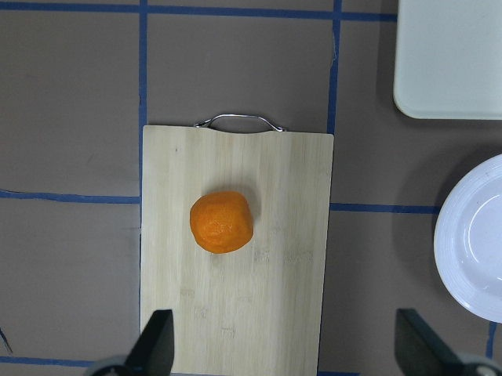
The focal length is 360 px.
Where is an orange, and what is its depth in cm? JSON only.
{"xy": [222, 222], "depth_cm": 41.2}
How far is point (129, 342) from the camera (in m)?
0.504
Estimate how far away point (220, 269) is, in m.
0.480
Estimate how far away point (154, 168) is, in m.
0.469
